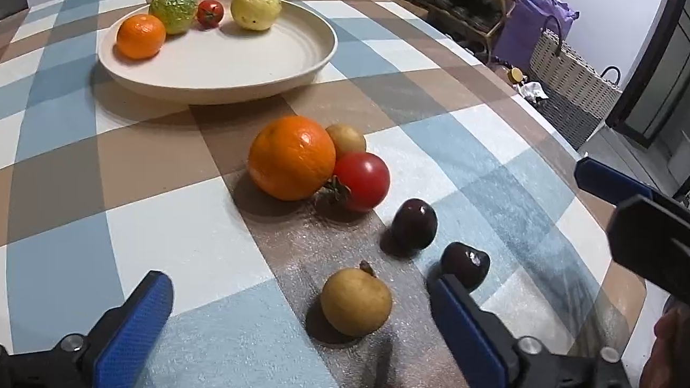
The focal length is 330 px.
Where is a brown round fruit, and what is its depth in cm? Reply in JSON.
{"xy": [355, 301], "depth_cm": 11.4}
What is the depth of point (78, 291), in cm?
11.7
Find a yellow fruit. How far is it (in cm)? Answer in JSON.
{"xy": [256, 6], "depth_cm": 26.2}
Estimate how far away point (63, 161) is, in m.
0.163
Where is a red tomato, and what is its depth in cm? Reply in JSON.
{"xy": [362, 181], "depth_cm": 15.3}
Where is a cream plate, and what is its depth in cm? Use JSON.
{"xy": [298, 62], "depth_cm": 26.2}
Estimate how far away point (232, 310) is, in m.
0.127
